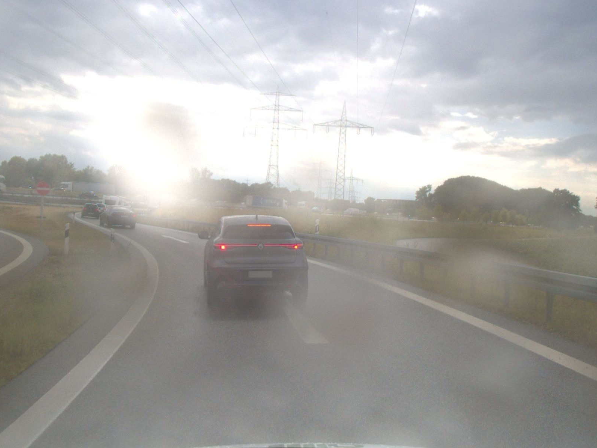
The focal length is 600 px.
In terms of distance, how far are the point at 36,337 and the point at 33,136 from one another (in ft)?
95.9

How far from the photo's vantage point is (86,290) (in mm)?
11951

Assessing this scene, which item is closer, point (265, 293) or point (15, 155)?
point (265, 293)

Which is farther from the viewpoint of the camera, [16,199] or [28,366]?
[16,199]

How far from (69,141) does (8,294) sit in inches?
981

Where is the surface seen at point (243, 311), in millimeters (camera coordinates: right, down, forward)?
(-863, 1306, 9410)

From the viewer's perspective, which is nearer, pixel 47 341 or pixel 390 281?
pixel 47 341

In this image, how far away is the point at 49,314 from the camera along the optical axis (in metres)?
8.55

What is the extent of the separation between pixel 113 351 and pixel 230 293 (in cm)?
275

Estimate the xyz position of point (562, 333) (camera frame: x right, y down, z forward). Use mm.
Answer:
(3619, 1427, 8368)

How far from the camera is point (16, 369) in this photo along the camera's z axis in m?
6.32

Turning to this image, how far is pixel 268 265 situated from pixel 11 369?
165 inches

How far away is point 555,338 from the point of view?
766 centimetres

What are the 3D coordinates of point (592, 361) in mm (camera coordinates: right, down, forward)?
(3126, 1398, 6488)

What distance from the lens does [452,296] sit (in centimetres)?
1193

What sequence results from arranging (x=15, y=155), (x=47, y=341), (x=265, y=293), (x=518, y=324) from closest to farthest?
1. (x=47, y=341)
2. (x=518, y=324)
3. (x=265, y=293)
4. (x=15, y=155)

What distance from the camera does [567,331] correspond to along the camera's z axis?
8331 millimetres

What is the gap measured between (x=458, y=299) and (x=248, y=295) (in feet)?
14.2

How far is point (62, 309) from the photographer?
904cm

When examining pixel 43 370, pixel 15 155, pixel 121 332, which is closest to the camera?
pixel 43 370

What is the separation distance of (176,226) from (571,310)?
4043cm

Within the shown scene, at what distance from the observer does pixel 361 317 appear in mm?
9228

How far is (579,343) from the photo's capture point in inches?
288
